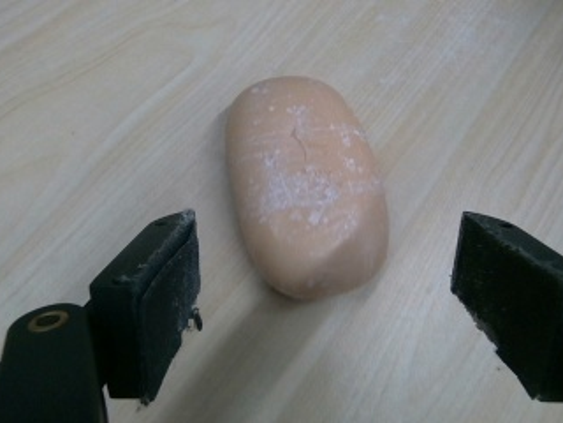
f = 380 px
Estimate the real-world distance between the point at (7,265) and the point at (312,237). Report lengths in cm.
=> Straight line: 11.1 centimetres.
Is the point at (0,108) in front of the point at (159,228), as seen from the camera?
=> no
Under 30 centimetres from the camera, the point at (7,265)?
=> yes
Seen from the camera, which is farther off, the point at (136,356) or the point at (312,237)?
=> The point at (312,237) is the more distant one.
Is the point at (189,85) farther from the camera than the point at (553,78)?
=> no
